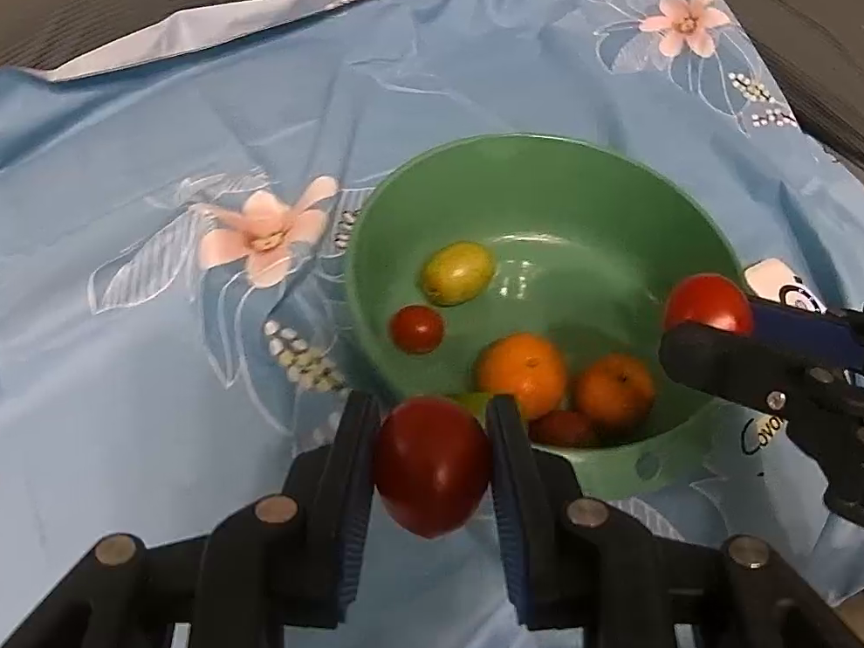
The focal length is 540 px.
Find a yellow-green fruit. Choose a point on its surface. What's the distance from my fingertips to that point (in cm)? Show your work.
Where the fingertips would meet: pixel (438, 414), depth ≈ 13.1 cm
Yellow-green fruit: pixel (459, 273), depth ≈ 31.0 cm
Forward = object depth − fingertip depth = 31.0 − 13.1 = 17.9 cm
Right of the fingertips ≈ 1.2 cm
Down from the fingertips ≈ -3.6 cm
Distance = √(forward² + right² + down²) = √(17.9² + 1.2² + (-3.6)²) = 18.3 cm
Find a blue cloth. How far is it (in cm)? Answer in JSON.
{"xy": [95, 277], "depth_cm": 28.5}
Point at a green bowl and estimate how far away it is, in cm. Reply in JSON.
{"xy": [590, 237], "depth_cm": 34.4}
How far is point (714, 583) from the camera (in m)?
0.063
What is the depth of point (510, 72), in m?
0.538
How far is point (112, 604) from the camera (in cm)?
5.1
